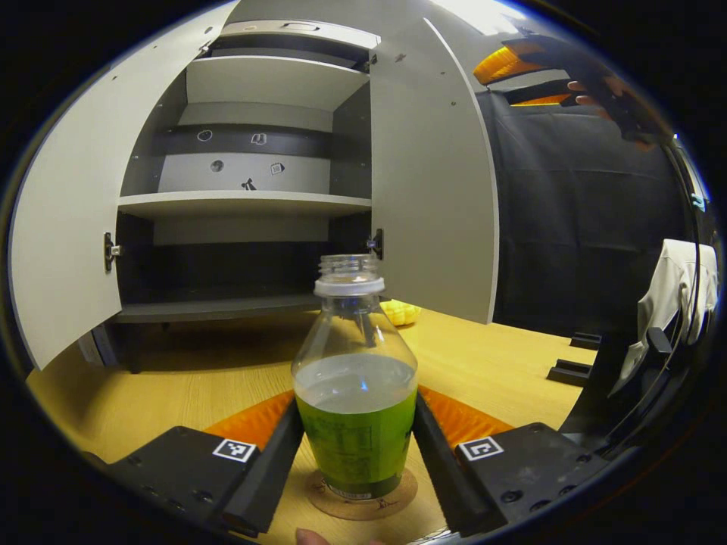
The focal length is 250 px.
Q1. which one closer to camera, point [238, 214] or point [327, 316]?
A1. point [327, 316]

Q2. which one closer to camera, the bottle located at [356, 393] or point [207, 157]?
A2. bottle located at [356, 393]

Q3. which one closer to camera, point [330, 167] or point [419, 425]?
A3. point [419, 425]

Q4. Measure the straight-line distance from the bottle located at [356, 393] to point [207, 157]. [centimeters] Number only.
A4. 72.1

